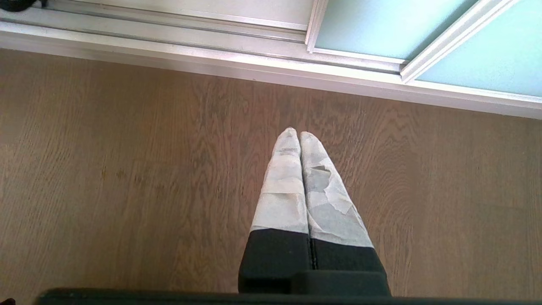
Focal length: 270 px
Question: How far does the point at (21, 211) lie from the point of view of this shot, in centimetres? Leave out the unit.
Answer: 58.6

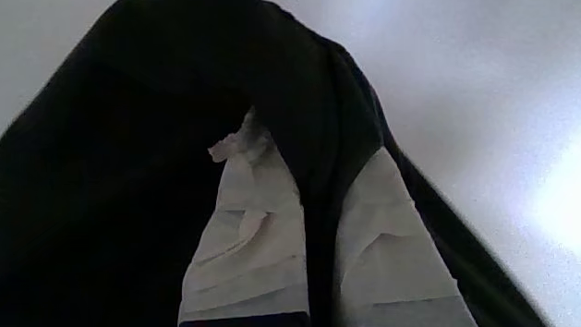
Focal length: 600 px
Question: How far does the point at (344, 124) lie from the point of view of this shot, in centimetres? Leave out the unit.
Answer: 11.2

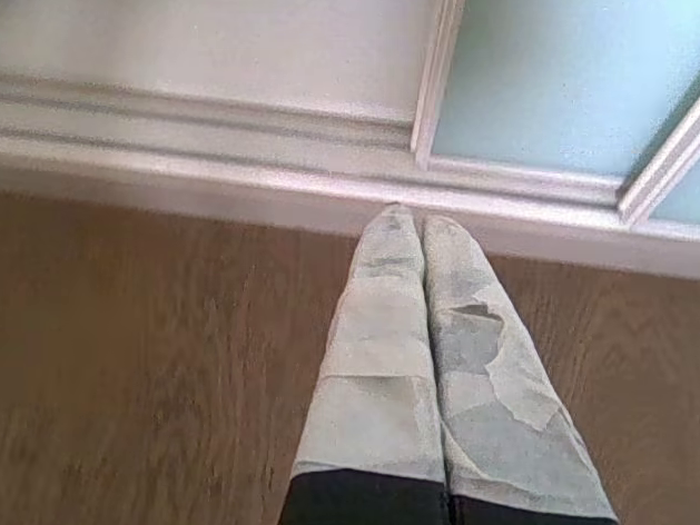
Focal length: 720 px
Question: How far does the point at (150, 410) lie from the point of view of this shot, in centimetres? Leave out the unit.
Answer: 67.5

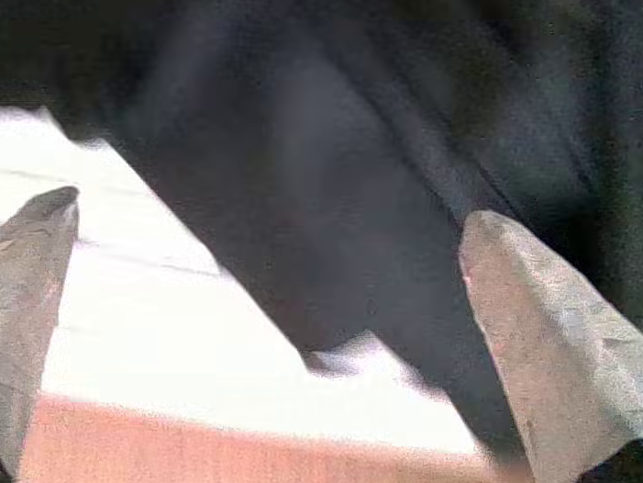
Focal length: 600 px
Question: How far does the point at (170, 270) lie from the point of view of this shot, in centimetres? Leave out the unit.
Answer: 25.3

